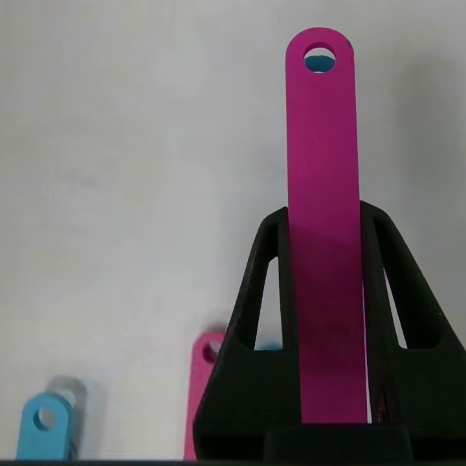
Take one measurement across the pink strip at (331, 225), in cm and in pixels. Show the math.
Real size ≈ 2.0 cm
Edges: (288, 227), (360, 224)
Apparent size = sqrt((360 - 288)^2 + (227 - 224)^2) = 72 px
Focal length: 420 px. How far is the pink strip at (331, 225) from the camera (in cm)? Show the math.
Distance from the camera = focal length * real size / apparent size = 420 * 2.0 / 72 = 11.7 cm
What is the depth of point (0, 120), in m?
0.190
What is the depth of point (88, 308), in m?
0.182
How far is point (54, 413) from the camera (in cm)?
17.1
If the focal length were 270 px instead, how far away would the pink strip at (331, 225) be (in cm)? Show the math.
Distance from the camera = focal length * real size / apparent size = 270 * 2.0 / 72 = 7.5 cm
